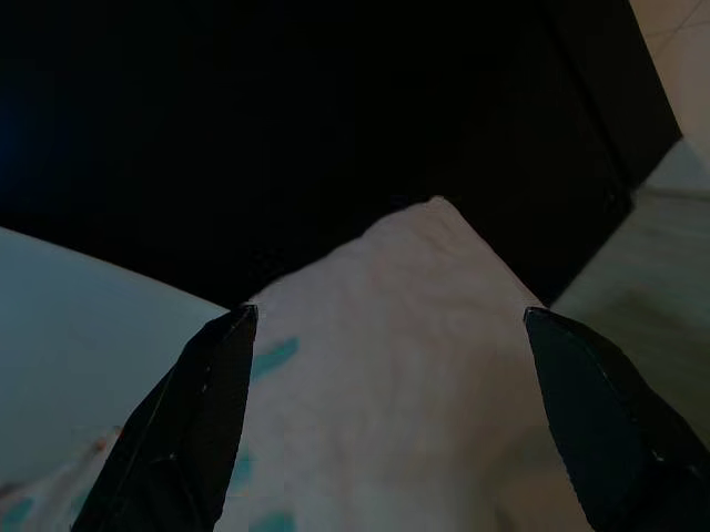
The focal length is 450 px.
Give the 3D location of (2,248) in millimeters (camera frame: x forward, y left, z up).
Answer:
(432, 341, 12)

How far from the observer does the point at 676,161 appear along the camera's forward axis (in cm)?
90.8

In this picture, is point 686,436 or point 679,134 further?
point 679,134

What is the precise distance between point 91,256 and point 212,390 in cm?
48.1

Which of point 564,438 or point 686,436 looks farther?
point 564,438

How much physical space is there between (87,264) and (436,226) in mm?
367

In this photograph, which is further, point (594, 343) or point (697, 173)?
point (697, 173)

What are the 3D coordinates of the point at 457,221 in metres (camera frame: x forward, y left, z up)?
(0.319, -0.074, 0.029)

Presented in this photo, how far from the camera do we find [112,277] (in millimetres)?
461

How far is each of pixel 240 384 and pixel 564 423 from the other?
0.229 ft

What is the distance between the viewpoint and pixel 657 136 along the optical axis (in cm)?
90.1

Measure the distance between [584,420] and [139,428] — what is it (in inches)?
3.19

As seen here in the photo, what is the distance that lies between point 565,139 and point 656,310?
34.5 centimetres

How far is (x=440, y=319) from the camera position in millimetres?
235

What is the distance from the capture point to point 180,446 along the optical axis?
0.069 m

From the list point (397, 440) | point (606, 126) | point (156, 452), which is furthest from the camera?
point (606, 126)

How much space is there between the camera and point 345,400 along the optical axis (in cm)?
21.3

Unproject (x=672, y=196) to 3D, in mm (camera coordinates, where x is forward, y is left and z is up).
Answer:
(859, -621, 126)

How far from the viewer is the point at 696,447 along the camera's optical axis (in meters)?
0.067

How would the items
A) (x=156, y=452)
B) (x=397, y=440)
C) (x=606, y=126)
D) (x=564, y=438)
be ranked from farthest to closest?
1. (x=606, y=126)
2. (x=397, y=440)
3. (x=564, y=438)
4. (x=156, y=452)

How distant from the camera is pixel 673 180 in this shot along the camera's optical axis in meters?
0.877

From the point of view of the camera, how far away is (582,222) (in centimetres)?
85.2

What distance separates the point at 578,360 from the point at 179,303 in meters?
0.457
